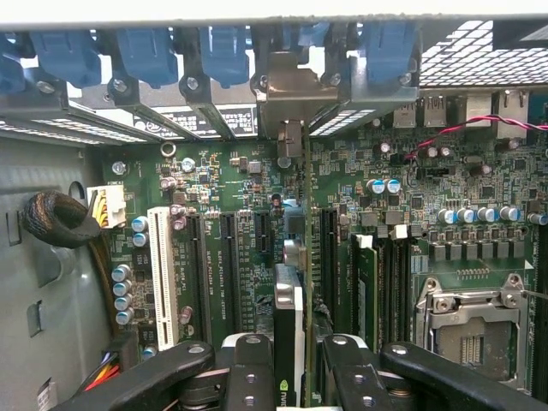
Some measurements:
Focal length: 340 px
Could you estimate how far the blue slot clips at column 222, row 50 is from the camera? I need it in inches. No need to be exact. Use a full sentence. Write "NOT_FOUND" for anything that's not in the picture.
The picture puts the blue slot clips at column 222, row 50 at a depth of 3 inches.
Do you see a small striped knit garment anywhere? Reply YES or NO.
NO
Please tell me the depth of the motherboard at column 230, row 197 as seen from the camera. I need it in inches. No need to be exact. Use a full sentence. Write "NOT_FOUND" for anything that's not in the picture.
The camera is separated from the motherboard at column 230, row 197 by 8 inches.
